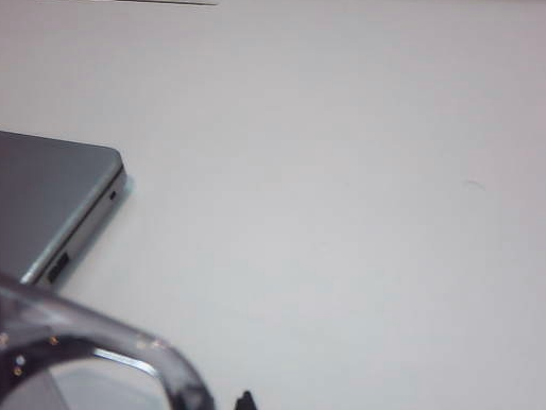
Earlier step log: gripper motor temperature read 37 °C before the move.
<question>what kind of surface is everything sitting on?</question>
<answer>A plain white tabletop</answer>
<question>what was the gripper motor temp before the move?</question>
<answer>The gripper motor was at 37 °C before the move.</answer>
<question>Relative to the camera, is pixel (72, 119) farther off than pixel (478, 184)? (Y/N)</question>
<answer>Y</answer>
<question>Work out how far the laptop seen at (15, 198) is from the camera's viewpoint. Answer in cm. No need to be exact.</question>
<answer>roughly 21 cm</answer>
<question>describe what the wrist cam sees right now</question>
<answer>The view is mostly an empty, plain white surface. The corner of a closed grey laptop comes in from the left edge, with ports visible on its side. Below it at the bottom left is a curved, see-through smoky part, with a small dark tip next to it at the bottom edge.</answer>
